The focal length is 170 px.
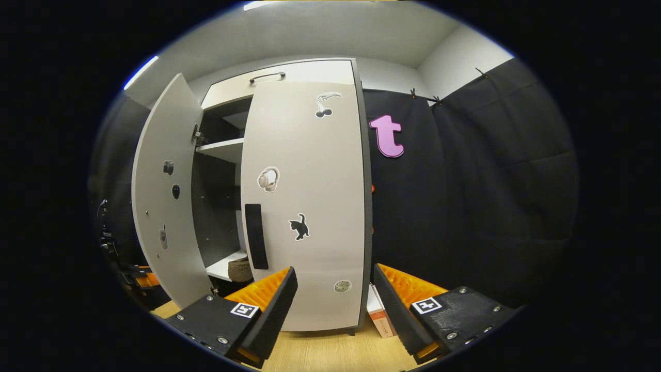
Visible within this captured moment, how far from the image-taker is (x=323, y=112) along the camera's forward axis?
0.339 metres

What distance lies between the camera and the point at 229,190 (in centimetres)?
60.0

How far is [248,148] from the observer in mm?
324

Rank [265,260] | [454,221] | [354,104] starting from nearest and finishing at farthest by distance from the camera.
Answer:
[265,260], [354,104], [454,221]

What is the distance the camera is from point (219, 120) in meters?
0.470

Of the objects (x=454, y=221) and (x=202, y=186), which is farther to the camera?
(x=454, y=221)

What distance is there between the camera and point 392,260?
2.552 ft

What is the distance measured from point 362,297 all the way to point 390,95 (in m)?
1.192

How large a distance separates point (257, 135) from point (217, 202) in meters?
0.375

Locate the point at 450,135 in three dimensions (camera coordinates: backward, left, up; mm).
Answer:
(-799, -758, 398)

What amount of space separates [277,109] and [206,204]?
42.0 centimetres

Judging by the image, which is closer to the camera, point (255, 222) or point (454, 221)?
point (255, 222)

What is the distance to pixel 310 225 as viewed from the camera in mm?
323

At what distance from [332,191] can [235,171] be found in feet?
1.800

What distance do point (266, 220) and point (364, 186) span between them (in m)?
0.221

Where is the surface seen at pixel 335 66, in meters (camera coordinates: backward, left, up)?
(-0.369, -0.012, 0.425)

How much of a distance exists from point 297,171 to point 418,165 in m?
0.757

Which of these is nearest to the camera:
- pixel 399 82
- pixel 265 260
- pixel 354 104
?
pixel 265 260

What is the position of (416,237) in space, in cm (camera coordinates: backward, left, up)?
(-78.6, -47.1, -29.8)

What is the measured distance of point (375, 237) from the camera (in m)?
0.789

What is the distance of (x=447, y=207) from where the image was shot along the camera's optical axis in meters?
0.805

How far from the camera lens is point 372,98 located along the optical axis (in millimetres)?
862
